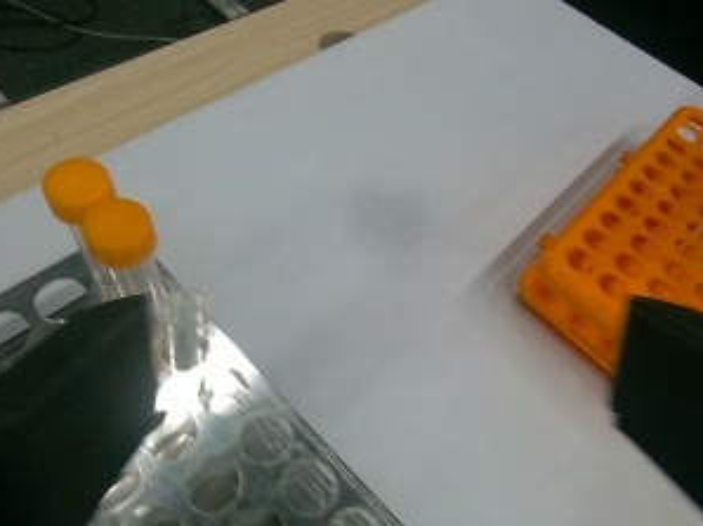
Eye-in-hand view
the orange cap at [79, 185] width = 2.1 centimeters
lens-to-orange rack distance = 29.2 centimeters
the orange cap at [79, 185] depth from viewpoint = 16.3 centimeters
